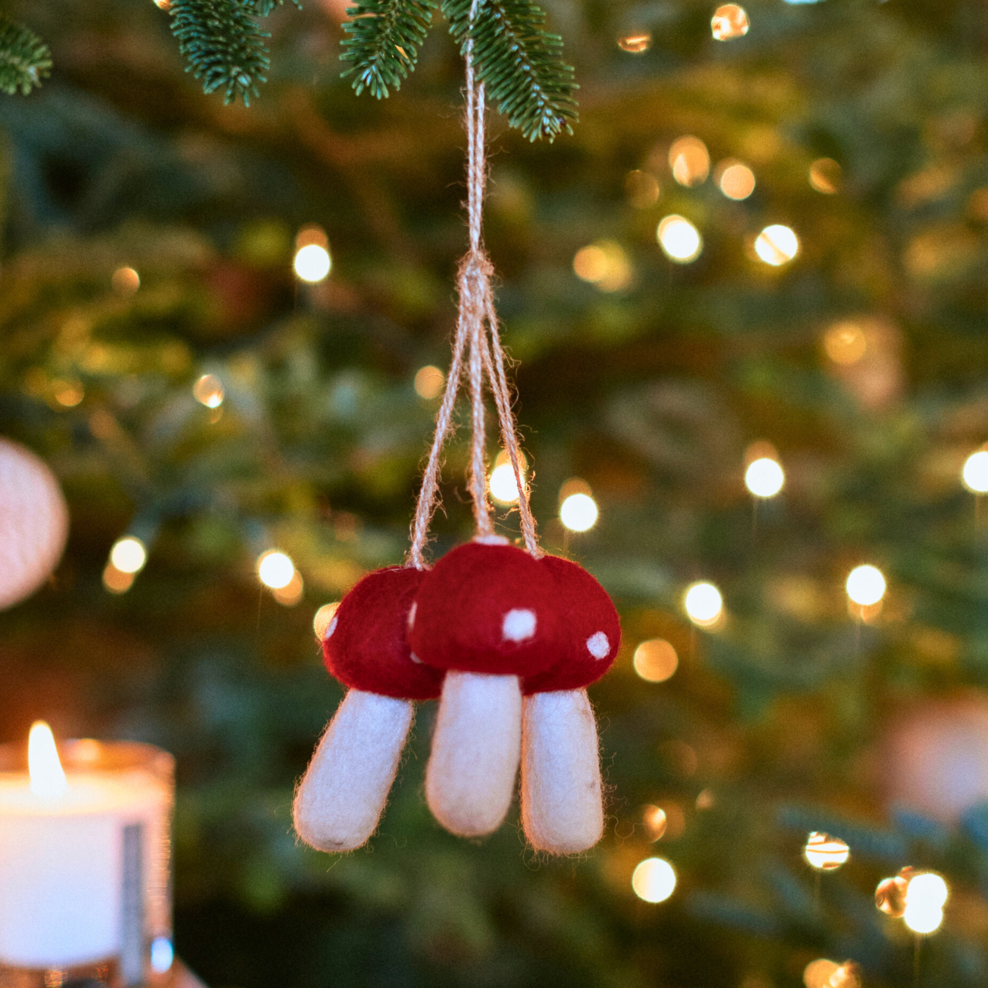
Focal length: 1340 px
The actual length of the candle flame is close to 3 centimeters.
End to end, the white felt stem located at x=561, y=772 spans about 3 centimeters.
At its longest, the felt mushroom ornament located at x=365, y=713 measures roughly 6 centimeters.
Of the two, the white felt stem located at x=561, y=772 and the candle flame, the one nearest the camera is the white felt stem.
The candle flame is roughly 1 centimeter across.
